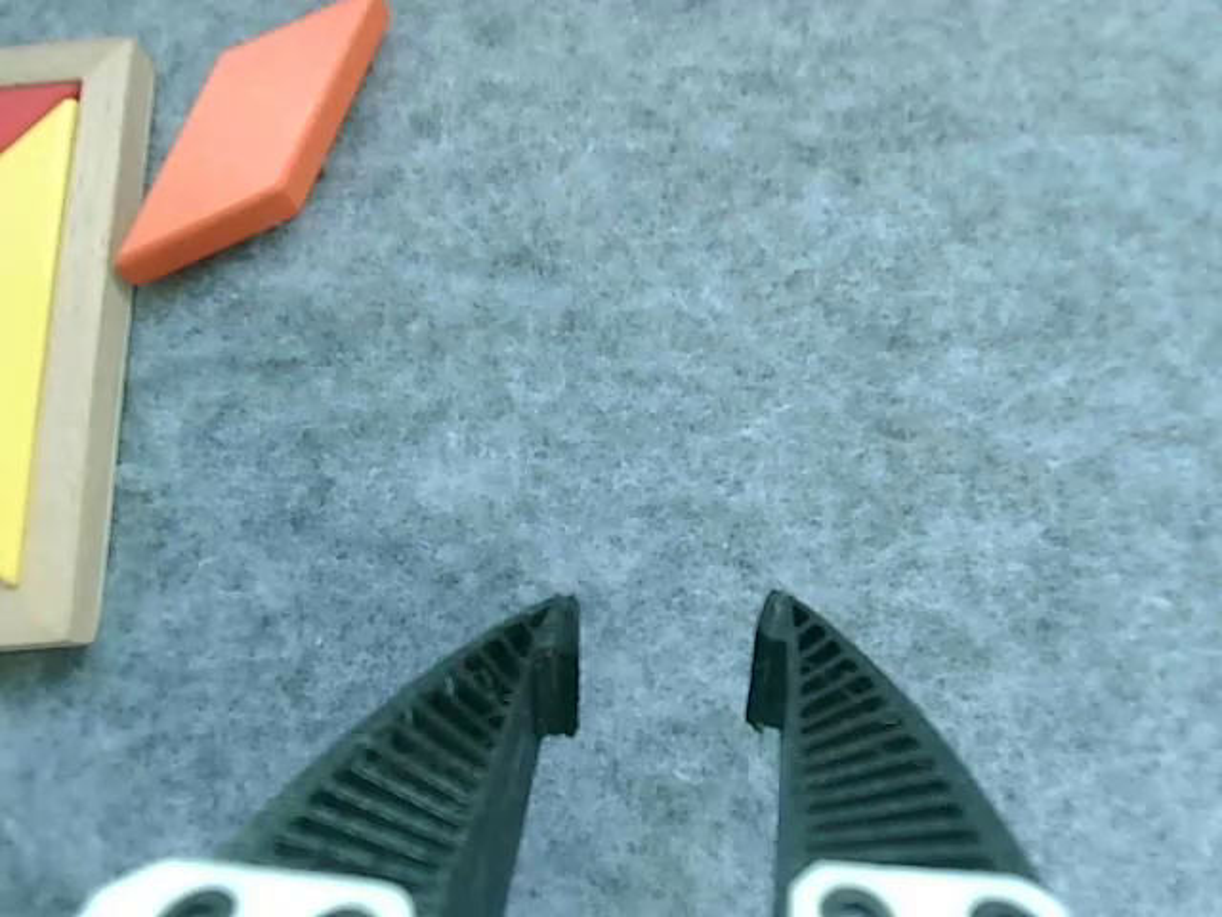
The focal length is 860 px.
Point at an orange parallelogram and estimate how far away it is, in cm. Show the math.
Location: (258, 130)
Edges: (193, 108), (319, 172)
Apparent span = √((319 - 193)² + (172 - 108)²) = 141 px
Physical span ≈ 2.8 cm
Depth = focal length × physical span / apparent span = 860 × 2.8 / 141 = 17.1 cm
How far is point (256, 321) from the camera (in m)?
0.164
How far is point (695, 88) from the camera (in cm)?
17.3
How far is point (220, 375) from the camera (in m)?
0.162
